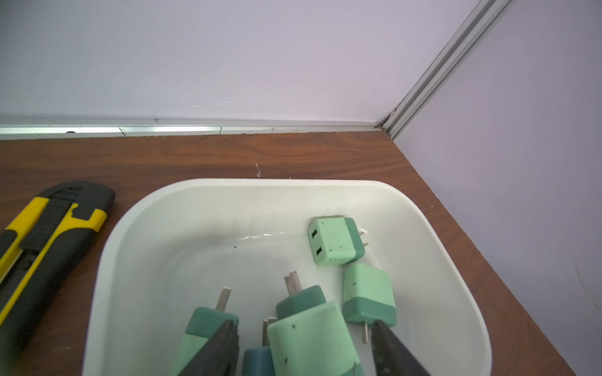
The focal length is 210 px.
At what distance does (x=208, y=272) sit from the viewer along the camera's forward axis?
167 millimetres

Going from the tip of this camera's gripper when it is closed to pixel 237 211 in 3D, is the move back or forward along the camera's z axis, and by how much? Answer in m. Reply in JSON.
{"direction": "forward", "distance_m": 0.066}

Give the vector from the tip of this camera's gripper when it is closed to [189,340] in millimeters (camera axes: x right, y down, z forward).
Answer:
(-59, 16, 15)

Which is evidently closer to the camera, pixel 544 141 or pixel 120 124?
pixel 120 124

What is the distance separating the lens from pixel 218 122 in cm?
27.1

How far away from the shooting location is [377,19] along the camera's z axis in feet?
0.870

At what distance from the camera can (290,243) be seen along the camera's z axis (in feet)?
0.671

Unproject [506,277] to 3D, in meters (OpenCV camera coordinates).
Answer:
(0.344, 0.113, 0.352)

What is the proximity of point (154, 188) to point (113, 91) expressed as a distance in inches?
3.85

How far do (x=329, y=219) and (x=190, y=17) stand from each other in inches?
8.25

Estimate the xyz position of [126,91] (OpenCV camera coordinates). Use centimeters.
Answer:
(-17.0, -10.2, 20.5)

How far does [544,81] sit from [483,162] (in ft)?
0.383

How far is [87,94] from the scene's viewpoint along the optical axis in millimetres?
192

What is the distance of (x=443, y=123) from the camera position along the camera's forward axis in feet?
1.292

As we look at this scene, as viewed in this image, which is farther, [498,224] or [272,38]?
[498,224]

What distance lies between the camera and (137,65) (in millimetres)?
194

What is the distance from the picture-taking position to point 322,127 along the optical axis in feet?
1.171

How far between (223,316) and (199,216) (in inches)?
2.53

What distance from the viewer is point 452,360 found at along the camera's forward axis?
0.550 feet

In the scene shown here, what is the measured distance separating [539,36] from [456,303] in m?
0.365

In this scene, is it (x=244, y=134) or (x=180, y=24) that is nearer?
(x=180, y=24)

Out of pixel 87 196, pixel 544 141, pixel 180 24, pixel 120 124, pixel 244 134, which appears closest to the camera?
pixel 87 196

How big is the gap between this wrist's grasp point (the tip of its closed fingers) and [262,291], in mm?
87

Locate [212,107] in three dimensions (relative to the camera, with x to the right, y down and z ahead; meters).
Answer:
(-0.108, -0.110, 0.258)

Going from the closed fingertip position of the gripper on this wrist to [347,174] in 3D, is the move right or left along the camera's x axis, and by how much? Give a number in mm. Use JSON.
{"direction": "right", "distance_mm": 68}

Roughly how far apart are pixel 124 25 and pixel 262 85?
133mm

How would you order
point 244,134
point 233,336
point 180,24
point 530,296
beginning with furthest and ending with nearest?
point 530,296
point 244,134
point 180,24
point 233,336
